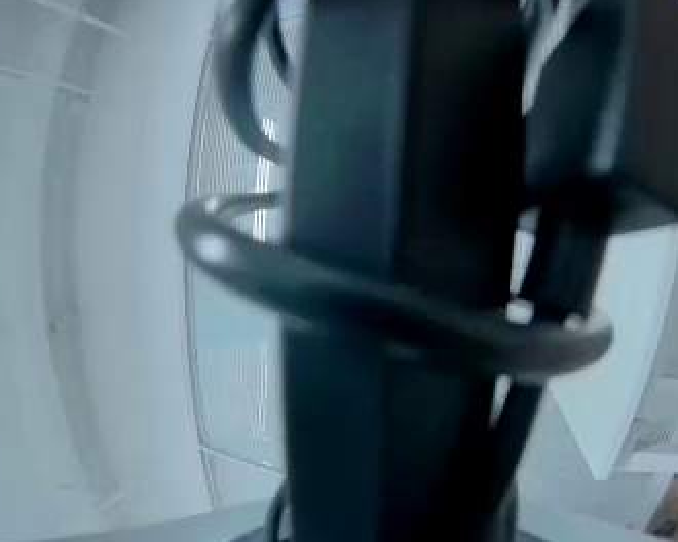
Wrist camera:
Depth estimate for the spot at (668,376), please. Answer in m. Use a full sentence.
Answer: The spot at (668,376) lies at roughly 0.64 m from the camera.
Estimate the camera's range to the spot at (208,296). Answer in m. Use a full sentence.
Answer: As far as I can tell, the spot at (208,296) is 1.40 m from the camera.
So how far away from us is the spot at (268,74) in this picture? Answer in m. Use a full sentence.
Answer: From the viewpoint of this photo, the spot at (268,74) is 1.26 m away.
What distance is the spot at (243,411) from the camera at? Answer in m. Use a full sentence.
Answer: Seen from the camera, the spot at (243,411) lies at a depth of 1.35 m.
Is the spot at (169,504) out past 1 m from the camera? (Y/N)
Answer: Y
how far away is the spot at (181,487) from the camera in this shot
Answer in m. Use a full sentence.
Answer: In this image, the depth of the spot at (181,487) is roughly 1.54 m.
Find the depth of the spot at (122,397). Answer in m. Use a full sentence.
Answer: Relative to the camera, the spot at (122,397) sits at a depth of 1.68 m.
